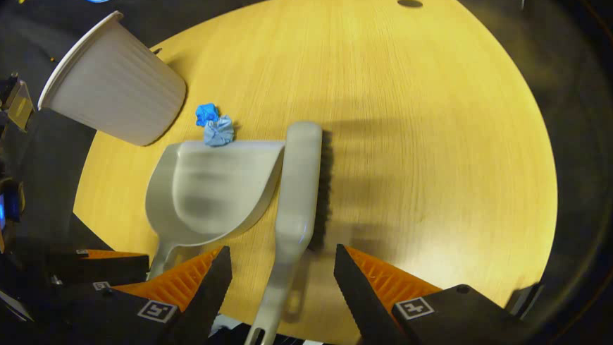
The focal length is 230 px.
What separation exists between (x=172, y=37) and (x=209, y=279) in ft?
2.75

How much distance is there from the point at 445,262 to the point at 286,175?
0.19 metres

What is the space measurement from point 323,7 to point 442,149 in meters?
0.41

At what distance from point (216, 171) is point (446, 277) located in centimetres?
31.0

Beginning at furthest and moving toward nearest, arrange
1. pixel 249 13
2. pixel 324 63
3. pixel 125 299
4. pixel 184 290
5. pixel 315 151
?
1. pixel 249 13
2. pixel 324 63
3. pixel 315 151
4. pixel 184 290
5. pixel 125 299

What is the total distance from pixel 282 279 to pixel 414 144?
20.3 cm

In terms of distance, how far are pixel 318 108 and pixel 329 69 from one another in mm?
78

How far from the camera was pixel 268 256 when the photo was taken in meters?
0.23

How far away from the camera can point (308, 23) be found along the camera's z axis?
0.35 m

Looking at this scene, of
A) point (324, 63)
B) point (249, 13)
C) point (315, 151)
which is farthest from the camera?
point (249, 13)

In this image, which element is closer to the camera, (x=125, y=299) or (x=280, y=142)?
(x=125, y=299)

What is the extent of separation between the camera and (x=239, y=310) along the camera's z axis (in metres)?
0.22

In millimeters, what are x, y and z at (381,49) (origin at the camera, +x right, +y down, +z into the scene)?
(121, -207, 279)

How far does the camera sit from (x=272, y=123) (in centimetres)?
28.8

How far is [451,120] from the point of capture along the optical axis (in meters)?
0.22

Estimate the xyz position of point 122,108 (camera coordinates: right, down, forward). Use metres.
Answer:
(-0.275, -0.110, 0.242)

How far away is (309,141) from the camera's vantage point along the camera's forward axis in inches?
8.13

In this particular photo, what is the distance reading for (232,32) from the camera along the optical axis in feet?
1.35

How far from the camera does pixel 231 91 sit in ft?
1.09

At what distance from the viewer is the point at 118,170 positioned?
369 mm

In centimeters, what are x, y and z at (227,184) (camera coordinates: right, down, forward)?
(-9.7, 1.8, 26.8)

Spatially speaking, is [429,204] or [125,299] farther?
[429,204]

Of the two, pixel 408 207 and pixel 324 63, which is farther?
pixel 324 63
